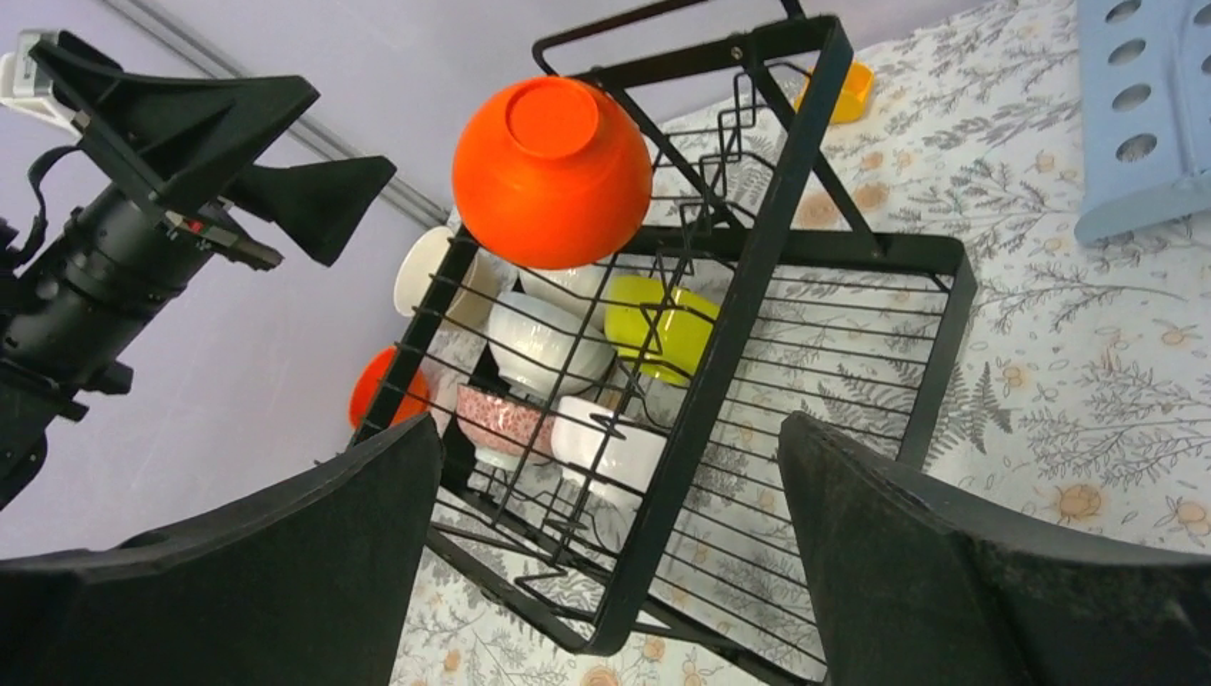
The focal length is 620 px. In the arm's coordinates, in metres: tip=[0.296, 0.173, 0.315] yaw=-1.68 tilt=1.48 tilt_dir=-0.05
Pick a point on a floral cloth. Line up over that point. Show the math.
Floral cloth: pixel (1074, 425)
Where the gripper would land: (938, 616)
Gap right in the image ≈ 0.100 m
Gap up in the image ≈ 0.091 m
Image right, in the arm's axes = (cos(yaw), sin(yaw)) = (cos(-1.68), sin(-1.68)) = (-0.109, -0.994)
Image up, in the arm's axes = (-sin(yaw), cos(yaw)) = (0.994, -0.109)
Move = gap right * image right + gap up * image up = 0.100 * (-0.109, -0.994) + 0.091 * (0.994, -0.109) = (0.080, -0.109) m
Target = tip + move = (0.296, 0.173) + (0.080, -0.109) = (0.376, 0.064) m
Length of the move = sqrt(0.080^2 + (-0.109)^2) = 0.135 m
Lined up already (within 0.02 m)? 0.135 >= 0.02, so no
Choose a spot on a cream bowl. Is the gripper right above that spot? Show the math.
Cream bowl: pixel (531, 327)
Where the gripper would land: (938, 616)
Gap right in the image ≈ -0.224 m
Gap up in the image ≈ 0.232 m
Image right, in the arm's axes = (cos(yaw), sin(yaw)) = (cos(-1.68), sin(-1.68)) = (-0.109, -0.994)
Image up, in the arm's axes = (-sin(yaw), cos(yaw)) = (0.994, -0.109)
Move = gap right * image right + gap up * image up = -0.224 * (-0.109, -0.994) + 0.232 * (0.994, -0.109) = (0.255, 0.197) m
Target = tip + move = (0.296, 0.173) + (0.255, 0.197) = (0.551, 0.370) m
Length of the move = sqrt(0.255^2 + 0.197^2) = 0.322 m
Lined up (within 0.02 m)? 0.322 >= 0.02, so no
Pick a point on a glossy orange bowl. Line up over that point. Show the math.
Glossy orange bowl: pixel (553, 163)
Where the gripper would land: (938, 616)
Gap right in the image ≈ -0.059 m
Gap up in the image ≈ 0.171 m
Image right, in the arm's axes = (cos(yaw), sin(yaw)) = (cos(-1.68), sin(-1.68)) = (-0.109, -0.994)
Image up, in the arm's axes = (-sin(yaw), cos(yaw)) = (0.994, -0.109)
Move = gap right * image right + gap up * image up = -0.059 * (-0.109, -0.994) + 0.171 * (0.994, -0.109) = (0.176, 0.040) m
Target = tip + move = (0.296, 0.173) + (0.176, 0.040) = (0.472, 0.213) m
Length of the move = sqrt(0.176^2 + 0.040^2) = 0.180 m
Lined up already (within 0.02 m)? 0.180 >= 0.02, so no
